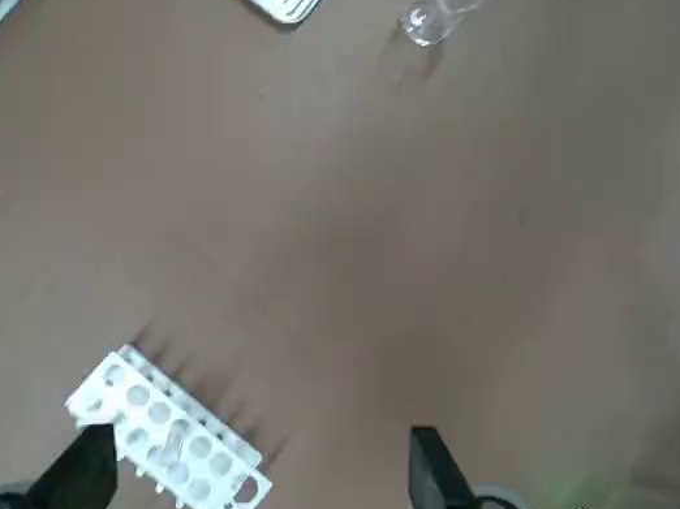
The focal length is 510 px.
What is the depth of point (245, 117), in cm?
65.3
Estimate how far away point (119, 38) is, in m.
0.63
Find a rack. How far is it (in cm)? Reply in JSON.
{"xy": [175, 443], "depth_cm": 52.6}
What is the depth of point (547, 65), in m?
0.73
